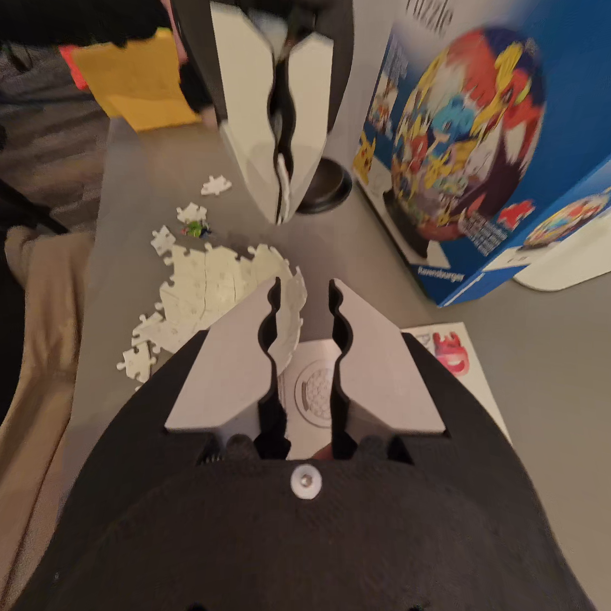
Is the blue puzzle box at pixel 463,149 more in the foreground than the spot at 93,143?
yes
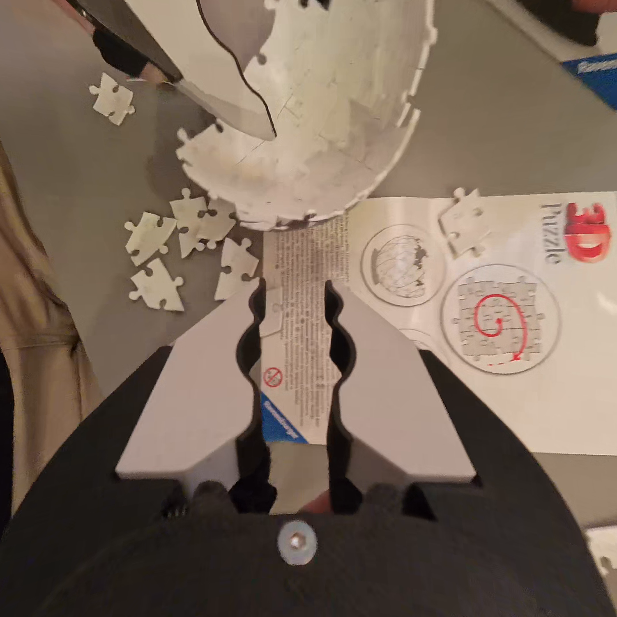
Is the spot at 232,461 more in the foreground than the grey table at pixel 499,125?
yes
